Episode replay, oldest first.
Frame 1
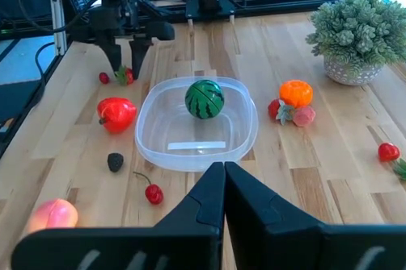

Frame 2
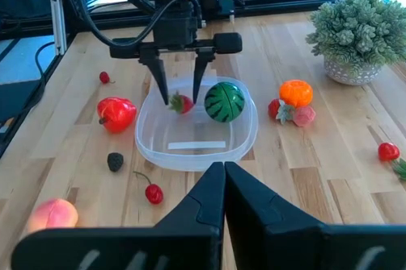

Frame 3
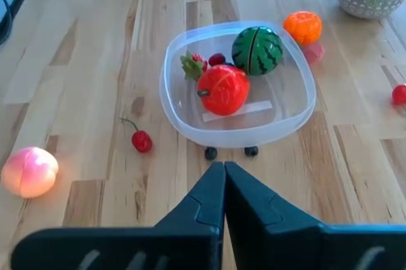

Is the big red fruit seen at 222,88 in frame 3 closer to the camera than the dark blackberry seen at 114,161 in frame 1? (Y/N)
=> Y
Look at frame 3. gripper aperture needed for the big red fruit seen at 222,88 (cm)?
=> 6.0 centimetres
